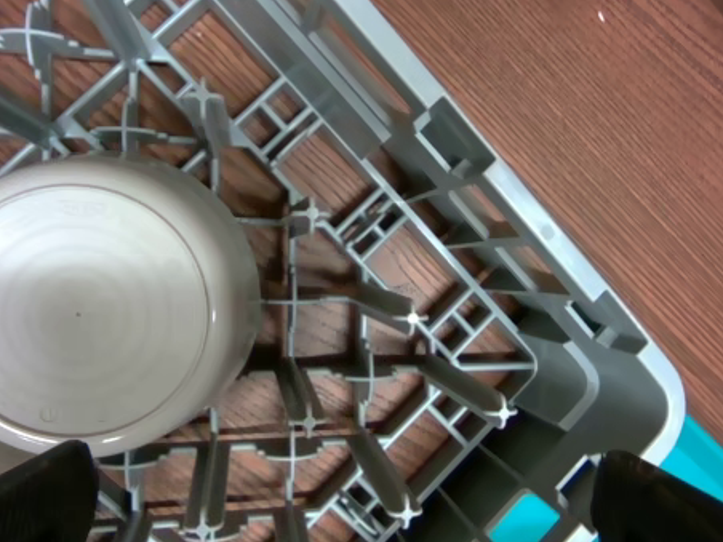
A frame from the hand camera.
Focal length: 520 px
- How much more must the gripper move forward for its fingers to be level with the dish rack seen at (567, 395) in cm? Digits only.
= 13.6
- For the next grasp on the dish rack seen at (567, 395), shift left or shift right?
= right
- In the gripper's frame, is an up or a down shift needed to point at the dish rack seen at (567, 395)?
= down
